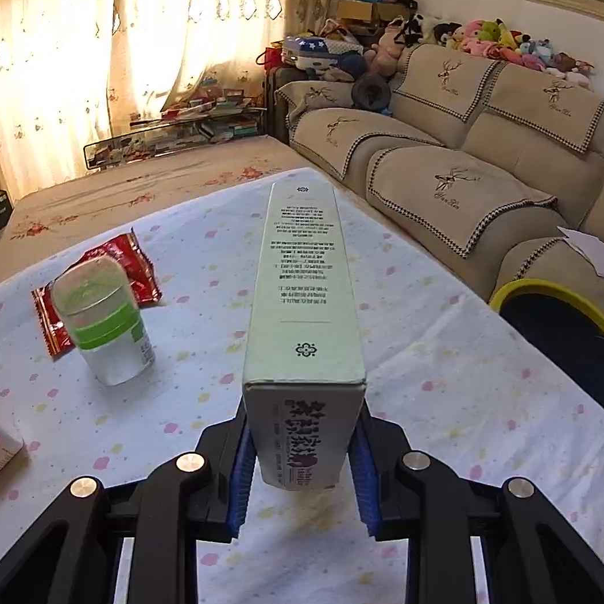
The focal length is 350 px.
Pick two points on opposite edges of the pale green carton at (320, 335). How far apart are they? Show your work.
True span ≈ 2.7 cm
Edge pixels: (249, 327), (360, 340)
Span in the image = √((360 − 249)² + (340 − 327)²) = 112 px
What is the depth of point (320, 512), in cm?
16.0
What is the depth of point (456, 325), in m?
0.256
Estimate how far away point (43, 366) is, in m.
0.211
